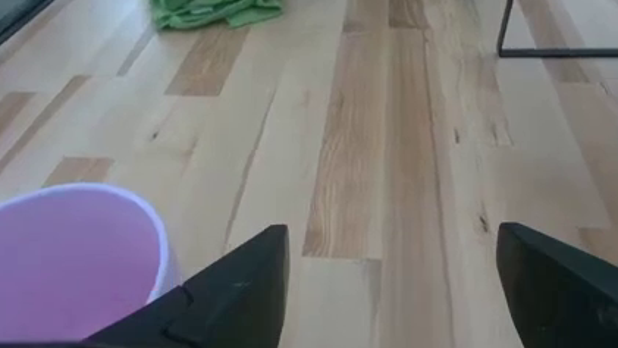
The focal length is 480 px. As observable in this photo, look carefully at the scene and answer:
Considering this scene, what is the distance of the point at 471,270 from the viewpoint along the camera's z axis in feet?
0.83

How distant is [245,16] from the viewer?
46.9 centimetres

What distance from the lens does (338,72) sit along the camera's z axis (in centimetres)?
39.7

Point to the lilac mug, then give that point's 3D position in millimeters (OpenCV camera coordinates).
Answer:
(24, 275), at (-111, 39, 196)

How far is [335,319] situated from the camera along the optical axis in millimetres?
240

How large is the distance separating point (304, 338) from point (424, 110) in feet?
0.64

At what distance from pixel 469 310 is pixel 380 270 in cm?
5.0

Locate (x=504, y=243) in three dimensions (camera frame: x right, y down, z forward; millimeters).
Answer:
(42, 15, 100)

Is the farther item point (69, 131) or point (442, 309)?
point (69, 131)

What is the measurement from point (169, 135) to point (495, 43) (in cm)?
28.9

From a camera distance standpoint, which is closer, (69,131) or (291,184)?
(291,184)

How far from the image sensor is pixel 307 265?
0.867 feet

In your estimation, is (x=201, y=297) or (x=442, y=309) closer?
(x=201, y=297)

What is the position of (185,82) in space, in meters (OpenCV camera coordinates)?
(-0.101, -0.076, 0.401)

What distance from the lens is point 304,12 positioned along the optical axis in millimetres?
477

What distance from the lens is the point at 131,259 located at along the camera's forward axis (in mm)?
200

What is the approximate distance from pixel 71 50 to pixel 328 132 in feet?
0.89

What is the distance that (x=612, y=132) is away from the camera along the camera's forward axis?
318 millimetres
